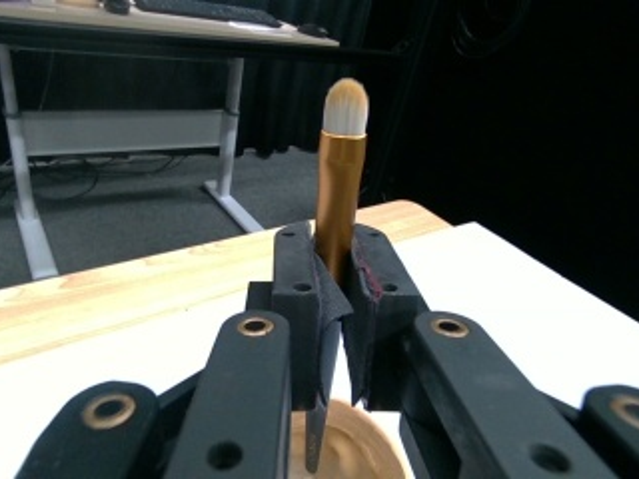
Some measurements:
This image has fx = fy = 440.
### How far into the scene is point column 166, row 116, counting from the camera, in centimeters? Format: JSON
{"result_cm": 156.2}

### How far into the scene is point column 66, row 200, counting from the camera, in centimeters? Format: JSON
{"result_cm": 160.4}

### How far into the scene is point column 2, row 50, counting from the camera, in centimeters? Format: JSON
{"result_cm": 110.8}

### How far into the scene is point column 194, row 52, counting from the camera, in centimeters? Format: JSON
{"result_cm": 96.5}

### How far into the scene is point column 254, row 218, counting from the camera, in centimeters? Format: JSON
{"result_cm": 183.5}

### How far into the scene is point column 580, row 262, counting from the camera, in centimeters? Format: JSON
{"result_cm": 111.9}

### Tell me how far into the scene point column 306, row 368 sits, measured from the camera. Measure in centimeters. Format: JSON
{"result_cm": 8.0}

